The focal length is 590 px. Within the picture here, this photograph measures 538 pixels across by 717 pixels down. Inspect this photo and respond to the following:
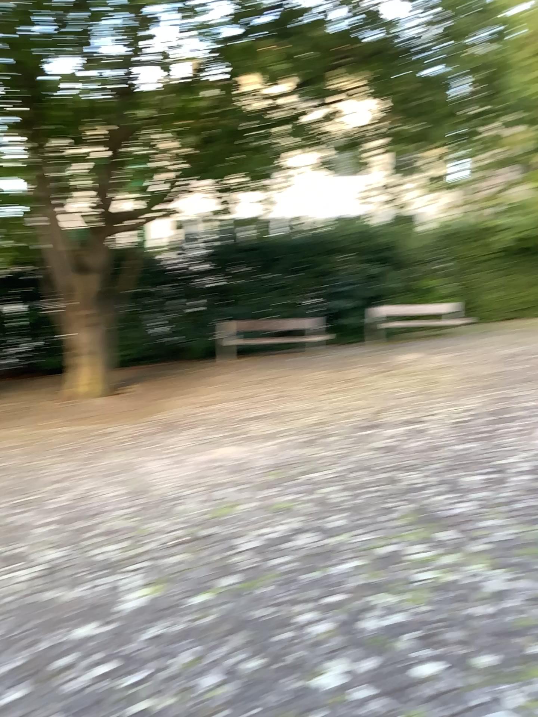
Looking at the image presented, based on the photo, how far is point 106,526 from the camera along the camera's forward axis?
3.55 metres

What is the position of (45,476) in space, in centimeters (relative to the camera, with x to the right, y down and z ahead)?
(-178, 100, 474)

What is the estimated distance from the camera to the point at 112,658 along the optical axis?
2.21 metres

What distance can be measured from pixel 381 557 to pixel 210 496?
4.79 feet

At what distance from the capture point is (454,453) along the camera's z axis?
171 inches

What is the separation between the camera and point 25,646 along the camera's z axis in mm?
2348

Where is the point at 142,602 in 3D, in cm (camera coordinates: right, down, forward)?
(-55, 111, 262)

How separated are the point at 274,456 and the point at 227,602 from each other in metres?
2.25

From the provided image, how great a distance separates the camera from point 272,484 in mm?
4090

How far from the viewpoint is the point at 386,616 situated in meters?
2.33

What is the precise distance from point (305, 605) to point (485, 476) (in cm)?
186

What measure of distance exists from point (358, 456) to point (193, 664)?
2.62m

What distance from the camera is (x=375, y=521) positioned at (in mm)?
3295

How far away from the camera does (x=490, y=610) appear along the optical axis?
90.7 inches

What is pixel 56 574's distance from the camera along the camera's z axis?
2963 millimetres

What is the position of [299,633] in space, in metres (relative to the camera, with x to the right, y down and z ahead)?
(0.12, 1.08, 2.28)
